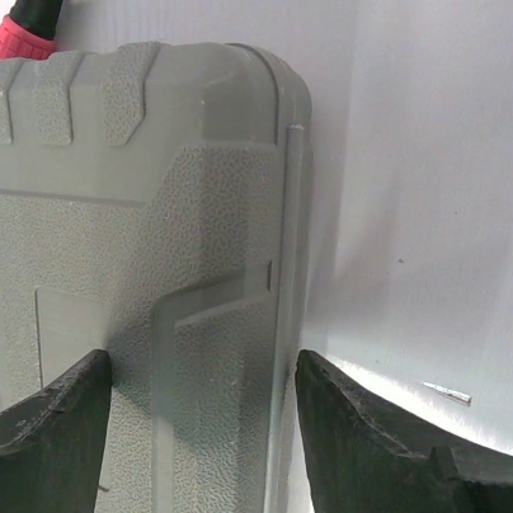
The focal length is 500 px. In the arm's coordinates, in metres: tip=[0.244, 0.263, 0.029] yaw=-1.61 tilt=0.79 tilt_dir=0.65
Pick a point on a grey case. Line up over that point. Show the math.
Grey case: pixel (133, 183)
Going straight down, the gripper lands at: (206, 360)
Gap right in the image ≈ -0.004 m
Gap up in the image ≈ 0.054 m
Image right, in the arm's axes = (cos(yaw), sin(yaw)) = (cos(-1.61), sin(-1.61)) = (-0.039, -0.999)
Image up, in the arm's axes = (-sin(yaw), cos(yaw)) = (0.999, -0.039)
Move = gap right * image right + gap up * image up = -0.004 * (-0.039, -0.999) + 0.054 * (0.999, -0.039) = (0.054, 0.002) m
Goal = tip + move = (0.244, 0.263) + (0.054, 0.002) = (0.298, 0.265) m
Distance to move = sqrt(0.054^2 + 0.002^2) = 0.054 m
Lined up to begin with (within 0.02 m)? 0.054 >= 0.02, so no
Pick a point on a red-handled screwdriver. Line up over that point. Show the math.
Red-handled screwdriver: pixel (26, 34)
Going straight down, the gripper lands at: (206, 360)
Gap right in the image ≈ -0.089 m
Gap up in the image ≈ 0.101 m
Image right, in the arm's axes = (cos(yaw), sin(yaw)) = (cos(-1.61), sin(-1.61)) = (-0.039, -0.999)
Image up, in the arm's axes = (-sin(yaw), cos(yaw)) = (0.999, -0.039)
Move = gap right * image right + gap up * image up = -0.089 * (-0.039, -0.999) + 0.101 * (0.999, -0.039) = (0.104, 0.085) m
Goal = tip + move = (0.244, 0.263) + (0.104, 0.085) = (0.348, 0.348) m
Distance to move = sqrt(0.104^2 + 0.085^2) = 0.134 m
Lined up to begin with (within 0.02 m)? 0.134 >= 0.02, so no
